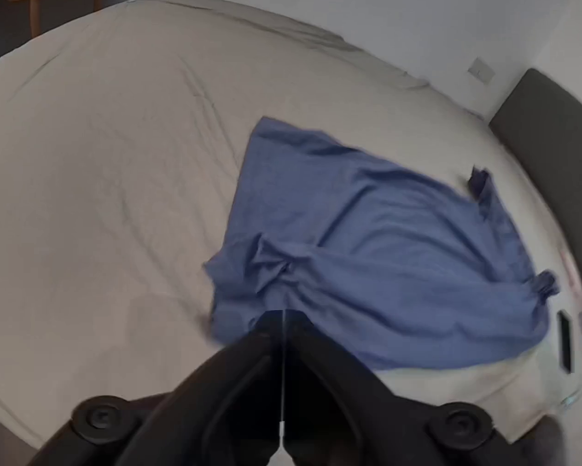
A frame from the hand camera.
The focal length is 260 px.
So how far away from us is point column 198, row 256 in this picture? Approximately 23.7 centimeters
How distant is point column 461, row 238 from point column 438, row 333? Approximately 20.4 centimeters
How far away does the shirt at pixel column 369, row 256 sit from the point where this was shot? Approximately 30.1 centimeters
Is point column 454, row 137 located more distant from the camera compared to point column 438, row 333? Yep
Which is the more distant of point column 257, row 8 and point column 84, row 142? Point column 257, row 8
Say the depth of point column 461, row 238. Approximately 39.3 centimeters
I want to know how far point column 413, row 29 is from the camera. Approximately 93.1 centimeters
